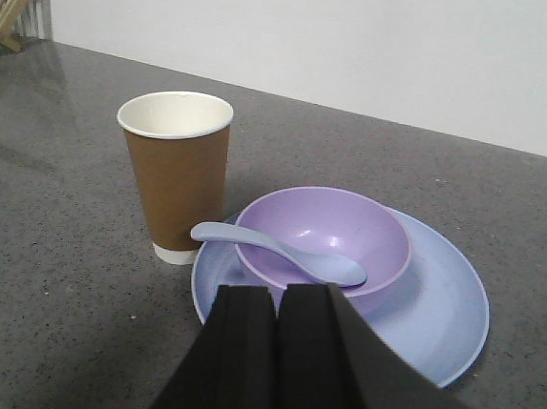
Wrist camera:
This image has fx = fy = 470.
The distance between the lens and point (x=108, y=374) is 32.0 centimeters.
Of point (x=108, y=216) and point (x=544, y=139), nearest the camera position is point (x=108, y=216).
The z-distance from the camera to point (x=502, y=254) is 44.7 centimeters.
Comparing point (x=320, y=175) with point (x=68, y=222), the object at greater depth is point (x=320, y=175).
The camera depth at point (x=307, y=271) is 36.7 centimeters.
Taking depth into account, point (x=320, y=175) and point (x=307, y=271) are 20.9 centimeters apart.
